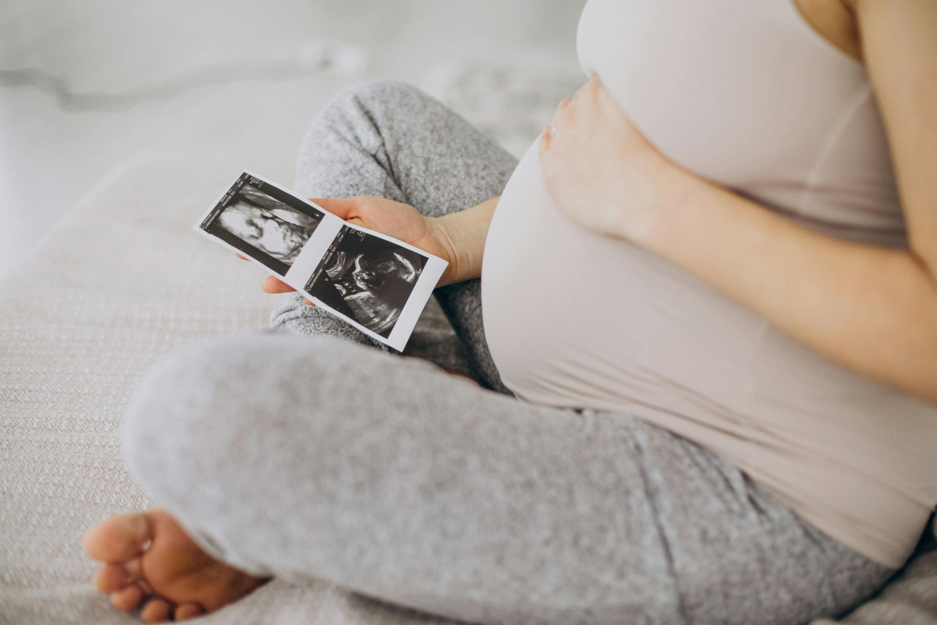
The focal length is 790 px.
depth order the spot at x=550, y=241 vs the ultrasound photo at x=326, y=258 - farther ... the ultrasound photo at x=326, y=258
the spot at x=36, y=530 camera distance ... 0.50 meters
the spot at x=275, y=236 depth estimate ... 0.58 meters
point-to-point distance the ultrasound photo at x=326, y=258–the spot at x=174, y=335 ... 0.16 meters
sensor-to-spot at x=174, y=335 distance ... 0.64 meters
